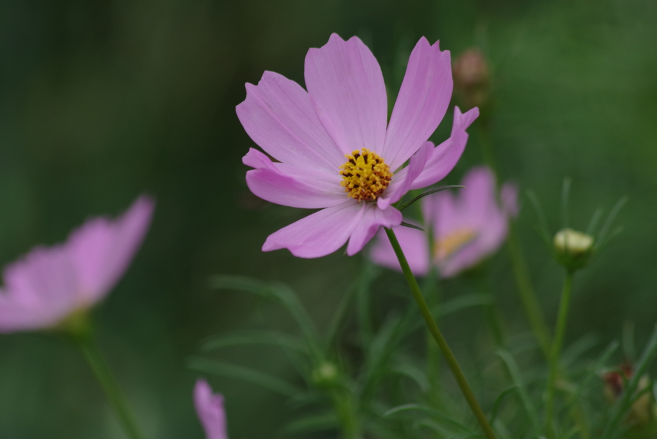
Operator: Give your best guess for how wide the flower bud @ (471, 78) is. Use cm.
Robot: About 1.3 cm.
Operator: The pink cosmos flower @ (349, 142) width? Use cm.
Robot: Approximately 7.1 cm.
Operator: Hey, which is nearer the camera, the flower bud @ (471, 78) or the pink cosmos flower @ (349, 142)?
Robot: Pretty sure it's the pink cosmos flower.
